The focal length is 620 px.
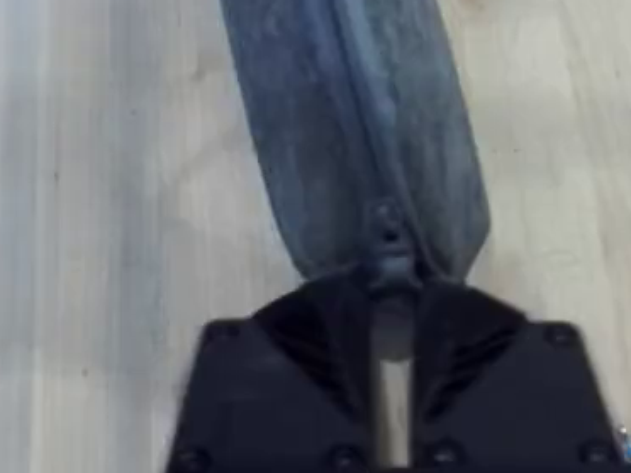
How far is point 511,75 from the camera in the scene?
272 mm

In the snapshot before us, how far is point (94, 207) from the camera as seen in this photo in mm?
273

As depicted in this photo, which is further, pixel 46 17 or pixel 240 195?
pixel 46 17

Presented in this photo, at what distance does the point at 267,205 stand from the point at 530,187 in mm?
113

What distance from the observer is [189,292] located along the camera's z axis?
0.855ft

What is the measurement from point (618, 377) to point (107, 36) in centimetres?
26.6

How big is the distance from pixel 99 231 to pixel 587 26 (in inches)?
9.24

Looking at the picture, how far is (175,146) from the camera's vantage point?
277mm

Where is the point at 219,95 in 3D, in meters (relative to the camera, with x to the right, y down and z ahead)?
(-0.042, -0.062, 0.281)

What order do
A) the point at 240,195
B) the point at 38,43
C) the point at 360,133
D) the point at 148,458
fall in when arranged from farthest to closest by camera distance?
the point at 38,43, the point at 240,195, the point at 148,458, the point at 360,133

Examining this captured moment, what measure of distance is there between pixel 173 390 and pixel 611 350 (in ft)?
0.58

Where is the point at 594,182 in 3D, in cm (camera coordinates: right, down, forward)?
(12.0, -2.4, 25.7)

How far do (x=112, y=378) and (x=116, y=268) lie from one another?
4.4 cm

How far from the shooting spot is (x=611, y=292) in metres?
0.24

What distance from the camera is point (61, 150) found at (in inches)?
11.07

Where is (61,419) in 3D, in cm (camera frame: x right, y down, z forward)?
(-9.7, 7.1, 25.3)

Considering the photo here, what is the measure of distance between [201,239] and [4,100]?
0.11 m

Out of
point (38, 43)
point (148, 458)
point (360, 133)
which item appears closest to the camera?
point (360, 133)

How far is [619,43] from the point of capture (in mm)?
271

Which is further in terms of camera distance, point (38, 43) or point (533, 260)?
point (38, 43)

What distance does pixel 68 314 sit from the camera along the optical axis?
263mm

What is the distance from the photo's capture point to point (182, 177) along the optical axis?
10.77 inches
